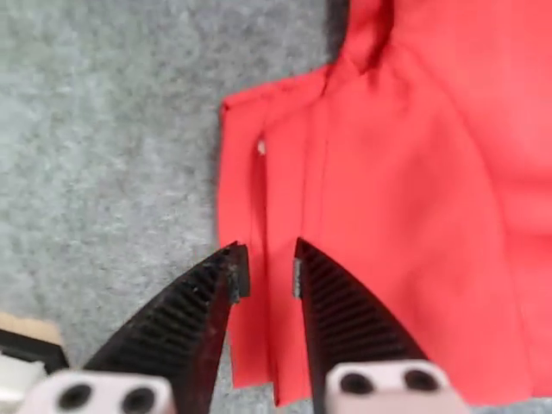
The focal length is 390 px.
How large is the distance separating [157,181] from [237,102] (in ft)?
0.12

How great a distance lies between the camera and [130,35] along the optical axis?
107 mm

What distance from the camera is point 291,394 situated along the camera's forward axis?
14.6 centimetres

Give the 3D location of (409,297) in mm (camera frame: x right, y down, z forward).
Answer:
(45, 32, 129)

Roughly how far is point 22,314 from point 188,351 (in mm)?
91

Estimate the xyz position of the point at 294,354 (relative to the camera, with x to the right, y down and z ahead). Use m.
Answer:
(0.008, 0.055, 0.141)

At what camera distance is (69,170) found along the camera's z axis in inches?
4.77

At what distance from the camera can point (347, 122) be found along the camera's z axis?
4.58 inches

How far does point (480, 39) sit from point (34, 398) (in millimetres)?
129

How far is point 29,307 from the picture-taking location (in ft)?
0.46

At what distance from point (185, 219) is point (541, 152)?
0.357ft

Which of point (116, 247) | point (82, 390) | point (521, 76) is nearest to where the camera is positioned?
point (82, 390)

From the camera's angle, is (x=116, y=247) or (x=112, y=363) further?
(x=116, y=247)

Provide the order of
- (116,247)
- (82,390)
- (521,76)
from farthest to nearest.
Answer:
(116,247)
(521,76)
(82,390)

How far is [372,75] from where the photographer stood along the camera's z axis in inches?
4.38

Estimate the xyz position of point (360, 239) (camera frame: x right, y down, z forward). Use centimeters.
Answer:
(2.9, 1.2, 12.8)

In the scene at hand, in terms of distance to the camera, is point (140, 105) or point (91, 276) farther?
point (91, 276)

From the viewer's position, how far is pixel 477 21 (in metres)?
0.10

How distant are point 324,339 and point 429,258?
2.19 inches

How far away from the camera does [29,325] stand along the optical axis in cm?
14.4

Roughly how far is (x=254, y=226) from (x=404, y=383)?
68 mm

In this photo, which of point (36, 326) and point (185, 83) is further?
point (36, 326)

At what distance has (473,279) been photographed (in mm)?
125
